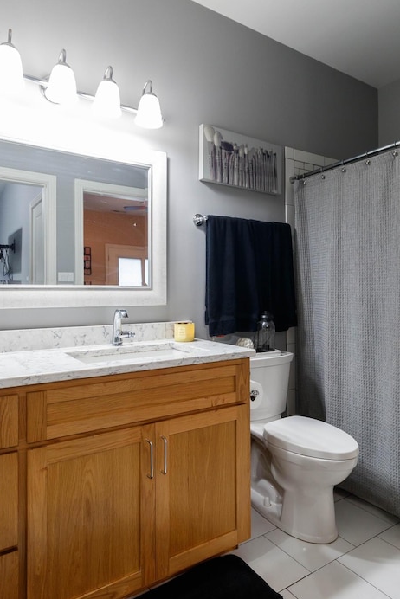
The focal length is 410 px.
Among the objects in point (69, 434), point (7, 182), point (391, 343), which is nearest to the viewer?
point (69, 434)

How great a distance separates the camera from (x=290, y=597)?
150 centimetres

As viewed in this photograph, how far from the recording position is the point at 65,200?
5.58 ft

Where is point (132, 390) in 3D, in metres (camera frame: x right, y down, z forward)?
(-0.22, 0.30, 1.36)

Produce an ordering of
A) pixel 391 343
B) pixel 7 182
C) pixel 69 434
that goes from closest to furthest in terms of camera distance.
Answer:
pixel 69 434 → pixel 7 182 → pixel 391 343

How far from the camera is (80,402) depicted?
126 centimetres

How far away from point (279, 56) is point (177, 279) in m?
1.51

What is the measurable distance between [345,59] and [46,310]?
237cm

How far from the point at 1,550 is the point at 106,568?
345 millimetres

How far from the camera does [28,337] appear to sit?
1.61 m

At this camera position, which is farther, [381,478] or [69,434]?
[381,478]

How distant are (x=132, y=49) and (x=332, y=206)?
1.29 meters

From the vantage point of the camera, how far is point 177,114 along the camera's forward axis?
6.49 feet

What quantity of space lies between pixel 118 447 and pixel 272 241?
55.8 inches

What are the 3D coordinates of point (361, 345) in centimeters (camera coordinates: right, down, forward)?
(81, 23, 205)

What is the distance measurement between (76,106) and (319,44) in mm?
1575

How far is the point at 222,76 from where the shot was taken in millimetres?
2122

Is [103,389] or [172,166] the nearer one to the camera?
[103,389]

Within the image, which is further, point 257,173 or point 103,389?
point 257,173

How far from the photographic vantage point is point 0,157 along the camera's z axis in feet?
5.09

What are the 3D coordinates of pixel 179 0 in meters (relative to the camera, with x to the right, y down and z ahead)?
(-0.10, -1.53, 1.96)

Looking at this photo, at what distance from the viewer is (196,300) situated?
2.09 metres

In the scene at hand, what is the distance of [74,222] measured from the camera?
172cm
